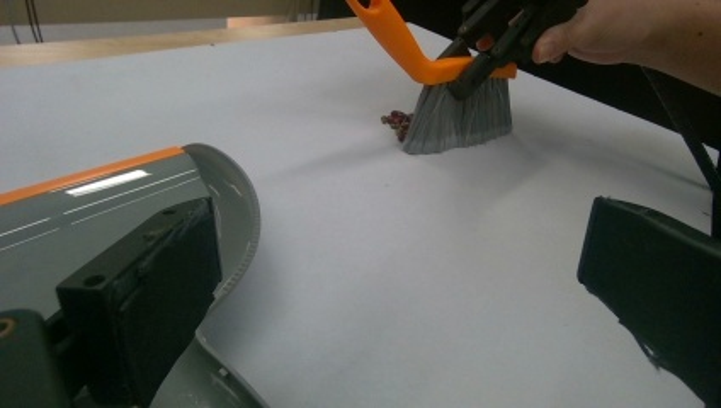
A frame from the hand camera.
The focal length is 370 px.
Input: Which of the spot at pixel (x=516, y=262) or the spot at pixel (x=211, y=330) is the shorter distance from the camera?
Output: the spot at pixel (x=211, y=330)
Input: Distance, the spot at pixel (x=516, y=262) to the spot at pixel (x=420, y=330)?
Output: 91 mm
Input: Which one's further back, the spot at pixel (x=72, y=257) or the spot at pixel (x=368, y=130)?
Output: the spot at pixel (x=368, y=130)
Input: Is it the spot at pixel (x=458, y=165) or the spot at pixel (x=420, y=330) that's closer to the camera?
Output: the spot at pixel (x=420, y=330)
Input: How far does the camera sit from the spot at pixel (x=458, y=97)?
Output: 318 mm
